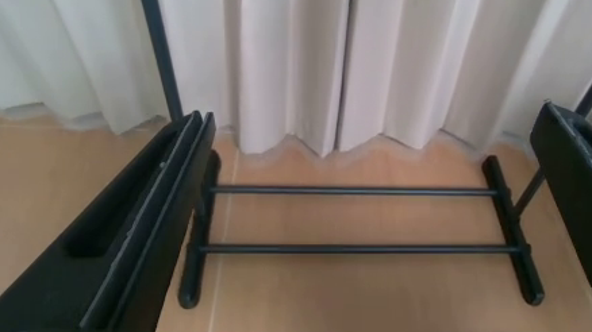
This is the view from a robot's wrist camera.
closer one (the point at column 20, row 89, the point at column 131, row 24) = point at column 131, row 24
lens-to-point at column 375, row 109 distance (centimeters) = 113.8
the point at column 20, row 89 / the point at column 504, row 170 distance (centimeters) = 132.1
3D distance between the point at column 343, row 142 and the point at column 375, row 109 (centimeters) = 12.1
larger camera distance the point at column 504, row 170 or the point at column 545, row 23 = point at column 504, row 170
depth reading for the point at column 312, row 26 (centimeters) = 93.7
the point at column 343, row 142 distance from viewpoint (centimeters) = 118.1
